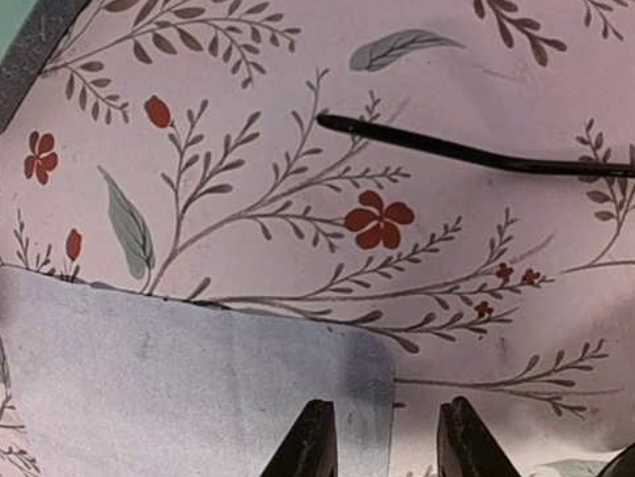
Q: Would a move to the left bring the gripper in line with the floral table cover seen at x=513, y=15? Return JSON.
A: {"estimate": false}
Q: image from the wrist: is it up or down to get on the floral table cover seen at x=513, y=15
Return JSON.
A: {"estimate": "up"}
Q: Along the gripper's forward direction, how far do the fingertips have left to the floral table cover seen at x=513, y=15, in centimetres? Return JSON.
A: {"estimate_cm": 3.9}
